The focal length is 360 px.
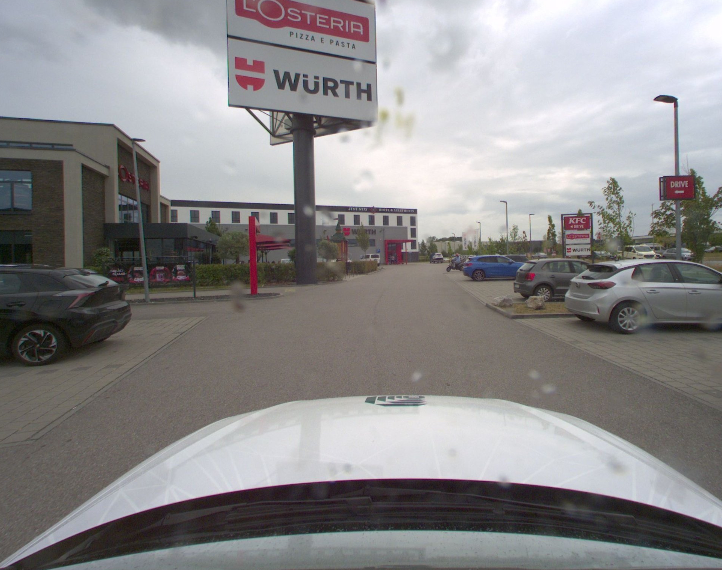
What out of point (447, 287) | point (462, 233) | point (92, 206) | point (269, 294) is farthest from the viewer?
point (462, 233)

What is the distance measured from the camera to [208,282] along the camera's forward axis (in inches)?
815

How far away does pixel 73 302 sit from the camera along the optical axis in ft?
20.2

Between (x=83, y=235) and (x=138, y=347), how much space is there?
17.2 m

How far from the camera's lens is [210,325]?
30.3 feet

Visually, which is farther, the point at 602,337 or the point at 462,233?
the point at 462,233

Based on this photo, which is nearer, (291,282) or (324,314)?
(324,314)

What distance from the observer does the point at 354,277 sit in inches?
1052

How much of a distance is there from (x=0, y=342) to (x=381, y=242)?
58.6 metres

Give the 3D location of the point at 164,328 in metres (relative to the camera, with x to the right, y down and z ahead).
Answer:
(-4.47, 0.97, 8.93)

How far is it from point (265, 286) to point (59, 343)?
1397cm

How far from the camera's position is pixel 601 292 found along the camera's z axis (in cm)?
691

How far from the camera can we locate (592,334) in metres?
6.72

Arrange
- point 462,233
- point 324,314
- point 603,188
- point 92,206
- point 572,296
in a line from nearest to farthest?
point 572,296 < point 324,314 < point 603,188 < point 92,206 < point 462,233

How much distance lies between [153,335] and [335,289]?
1055 cm

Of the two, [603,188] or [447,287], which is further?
[603,188]

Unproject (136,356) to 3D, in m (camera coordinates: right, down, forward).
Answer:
(-3.67, 1.15, 6.49)

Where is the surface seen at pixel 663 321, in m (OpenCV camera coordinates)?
(5.88, 0.70, 6.69)

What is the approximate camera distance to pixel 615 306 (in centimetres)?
679

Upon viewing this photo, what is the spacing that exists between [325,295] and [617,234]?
1645 centimetres

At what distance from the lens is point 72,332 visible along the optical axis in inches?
243

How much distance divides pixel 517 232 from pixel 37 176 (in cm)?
4492

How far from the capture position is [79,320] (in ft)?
20.0
